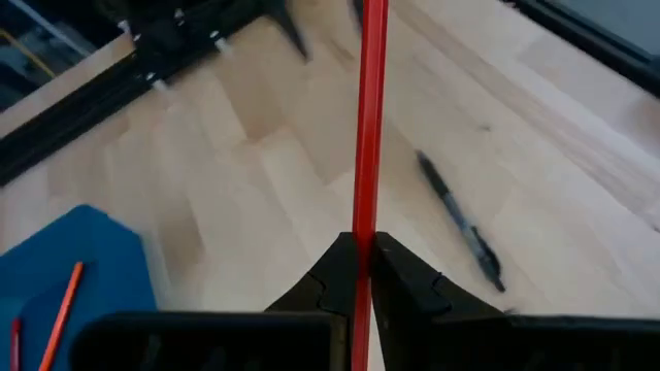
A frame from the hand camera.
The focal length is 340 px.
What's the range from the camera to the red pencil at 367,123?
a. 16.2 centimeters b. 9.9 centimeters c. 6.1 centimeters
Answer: b
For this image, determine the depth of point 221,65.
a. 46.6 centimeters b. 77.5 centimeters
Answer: a
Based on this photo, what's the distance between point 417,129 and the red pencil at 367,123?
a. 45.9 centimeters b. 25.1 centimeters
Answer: b
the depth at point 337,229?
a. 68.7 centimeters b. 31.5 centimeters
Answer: b
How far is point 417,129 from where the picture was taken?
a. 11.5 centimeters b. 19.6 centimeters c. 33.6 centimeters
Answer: c
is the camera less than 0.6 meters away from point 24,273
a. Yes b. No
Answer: a
